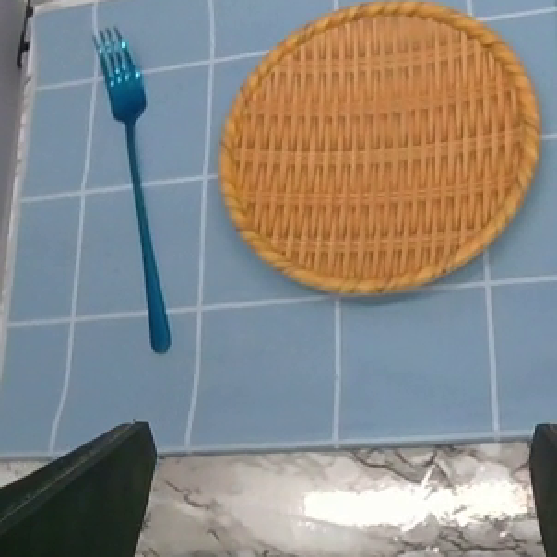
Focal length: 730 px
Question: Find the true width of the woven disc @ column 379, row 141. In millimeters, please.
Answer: Around 176 millimeters, I'd say.

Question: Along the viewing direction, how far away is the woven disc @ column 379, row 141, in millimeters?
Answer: Around 408 millimeters.

